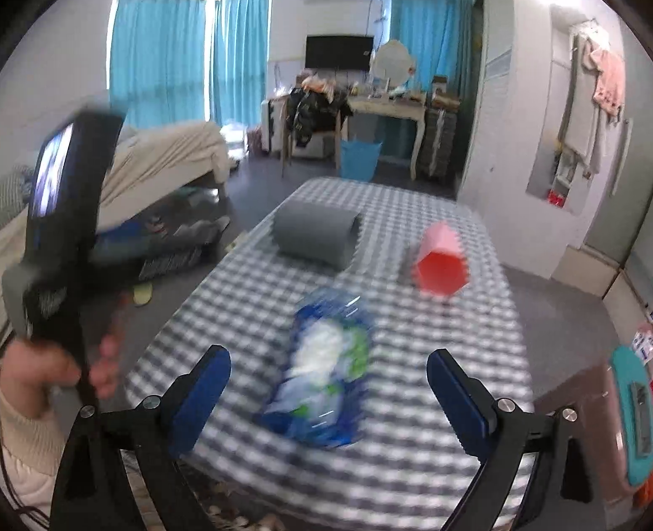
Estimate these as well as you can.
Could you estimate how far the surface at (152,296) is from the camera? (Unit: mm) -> Looks like 943 mm.
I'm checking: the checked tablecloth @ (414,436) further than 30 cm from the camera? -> No.
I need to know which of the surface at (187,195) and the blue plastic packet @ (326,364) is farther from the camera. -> The more distant is the surface at (187,195).
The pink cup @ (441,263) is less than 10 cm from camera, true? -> No.
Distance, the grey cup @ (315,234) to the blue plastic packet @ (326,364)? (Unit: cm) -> Around 17.7 cm.
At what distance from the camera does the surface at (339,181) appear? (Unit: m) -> Roughly 0.572 m from the viewpoint.
